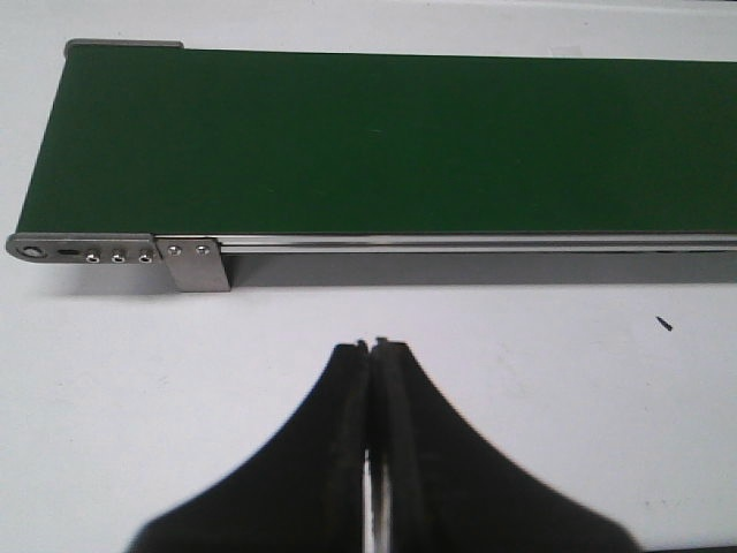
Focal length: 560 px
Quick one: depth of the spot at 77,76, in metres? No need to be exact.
0.38
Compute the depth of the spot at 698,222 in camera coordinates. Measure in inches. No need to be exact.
14
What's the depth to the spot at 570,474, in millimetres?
341
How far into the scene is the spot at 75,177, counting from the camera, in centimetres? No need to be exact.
34
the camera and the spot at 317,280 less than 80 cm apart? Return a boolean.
true
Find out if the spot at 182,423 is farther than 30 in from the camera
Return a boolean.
false
